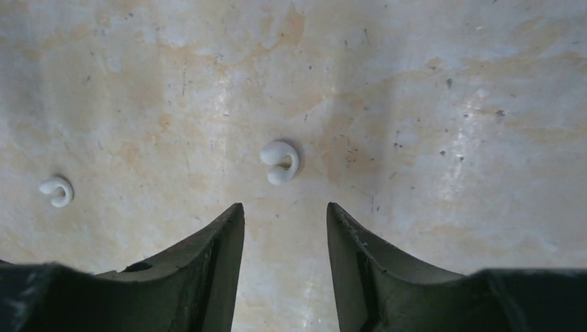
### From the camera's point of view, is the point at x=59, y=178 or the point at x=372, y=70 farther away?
the point at x=59, y=178

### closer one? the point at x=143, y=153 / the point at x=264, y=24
the point at x=264, y=24

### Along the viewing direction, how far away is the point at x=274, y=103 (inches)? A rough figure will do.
7 inches

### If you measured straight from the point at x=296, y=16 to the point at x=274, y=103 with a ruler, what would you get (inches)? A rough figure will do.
2 inches

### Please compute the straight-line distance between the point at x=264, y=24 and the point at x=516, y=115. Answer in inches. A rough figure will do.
6 inches

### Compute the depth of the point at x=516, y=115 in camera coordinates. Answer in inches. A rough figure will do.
6 inches

